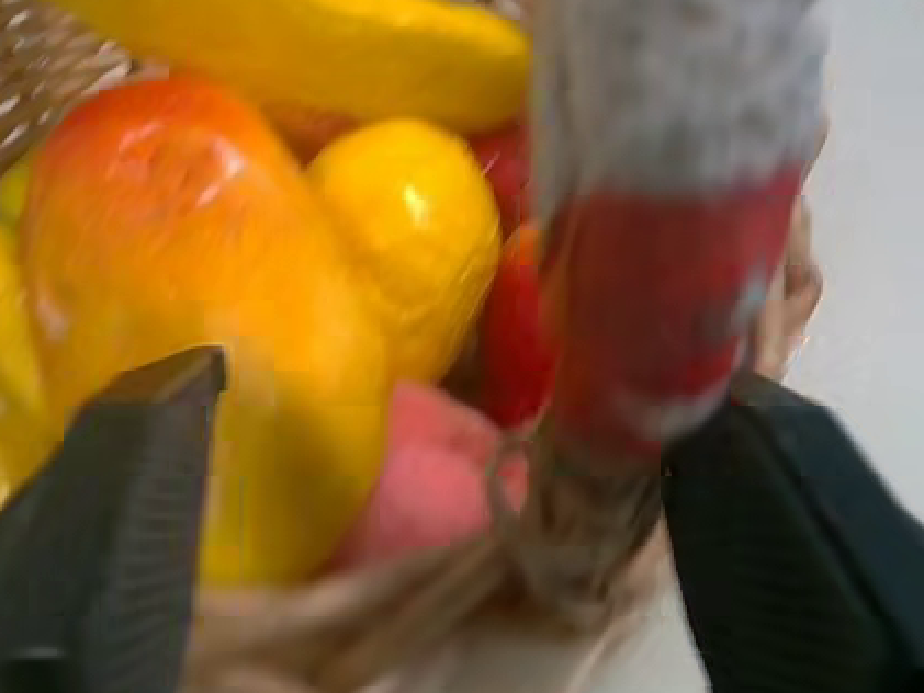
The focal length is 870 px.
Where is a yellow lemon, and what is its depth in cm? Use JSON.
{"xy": [413, 216], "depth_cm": 18.6}
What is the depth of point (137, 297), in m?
0.151
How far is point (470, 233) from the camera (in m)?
0.194
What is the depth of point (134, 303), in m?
0.151
